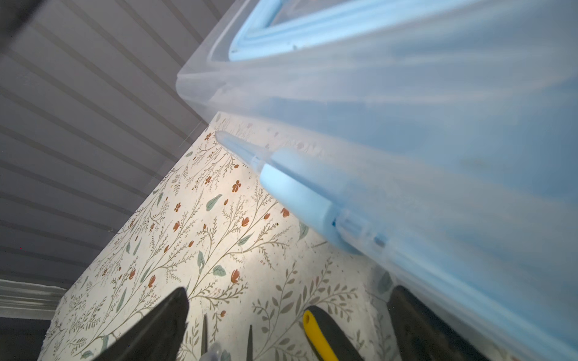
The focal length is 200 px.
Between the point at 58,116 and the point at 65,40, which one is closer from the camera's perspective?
the point at 65,40

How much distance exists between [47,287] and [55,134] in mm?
372

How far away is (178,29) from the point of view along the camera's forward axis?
15.41 inches

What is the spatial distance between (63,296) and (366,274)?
2.230 ft

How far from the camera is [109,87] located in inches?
15.09

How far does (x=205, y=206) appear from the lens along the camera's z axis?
0.967 feet

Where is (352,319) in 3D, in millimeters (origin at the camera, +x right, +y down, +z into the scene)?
(40, 81, 128)

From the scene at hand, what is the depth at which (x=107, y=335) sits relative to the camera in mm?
282

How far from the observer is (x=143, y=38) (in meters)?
0.374

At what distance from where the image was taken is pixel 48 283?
1.613 feet

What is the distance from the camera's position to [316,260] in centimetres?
16.0

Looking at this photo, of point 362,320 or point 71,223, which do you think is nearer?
point 362,320

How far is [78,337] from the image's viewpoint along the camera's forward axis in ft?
1.089

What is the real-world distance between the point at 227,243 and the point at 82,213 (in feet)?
1.496

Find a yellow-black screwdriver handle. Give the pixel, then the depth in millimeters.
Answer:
(322, 337), 118 millimeters

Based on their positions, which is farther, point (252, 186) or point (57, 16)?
point (57, 16)

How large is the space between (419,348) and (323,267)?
0.260 ft

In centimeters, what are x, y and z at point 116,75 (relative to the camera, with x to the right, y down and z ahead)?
(-31.9, -18.2, 38.1)
